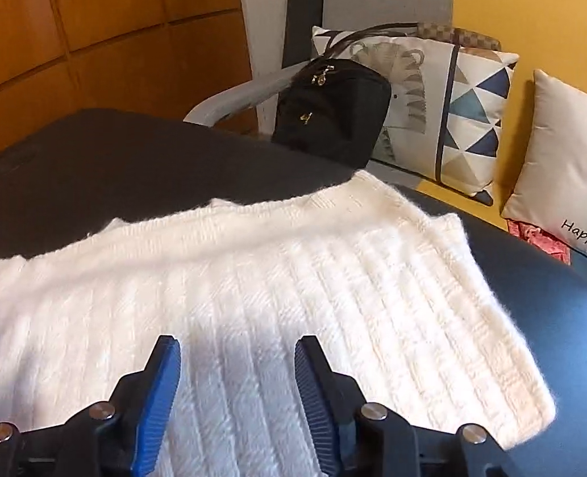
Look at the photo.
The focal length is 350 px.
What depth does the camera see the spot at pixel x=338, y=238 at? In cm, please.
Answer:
25.7 cm or so.
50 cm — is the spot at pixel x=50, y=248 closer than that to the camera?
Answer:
yep
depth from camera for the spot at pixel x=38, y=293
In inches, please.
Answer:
I'd estimate 8.5 in.
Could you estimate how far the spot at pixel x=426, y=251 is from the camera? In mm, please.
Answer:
Approximately 243 mm.
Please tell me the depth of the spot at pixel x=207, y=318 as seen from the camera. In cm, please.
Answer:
I'd say 19.7 cm.
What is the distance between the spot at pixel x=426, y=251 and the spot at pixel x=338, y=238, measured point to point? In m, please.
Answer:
About 0.066 m apart.
